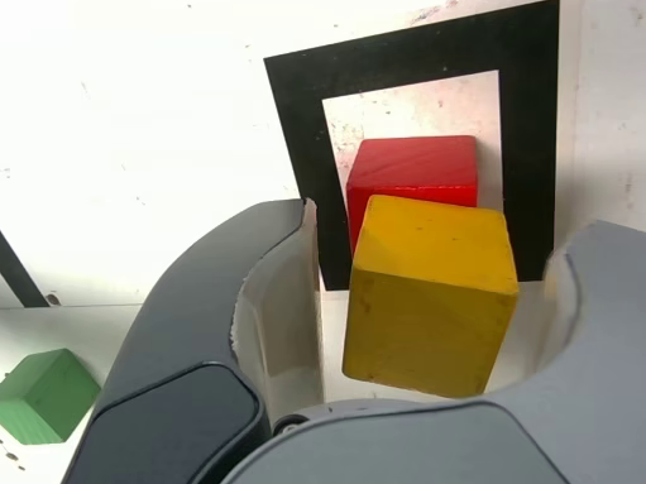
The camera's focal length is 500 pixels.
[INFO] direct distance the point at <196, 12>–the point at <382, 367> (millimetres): 137
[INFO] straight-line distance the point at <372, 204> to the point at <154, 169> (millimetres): 115
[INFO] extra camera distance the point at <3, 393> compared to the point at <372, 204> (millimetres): 140
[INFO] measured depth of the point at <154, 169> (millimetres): 215
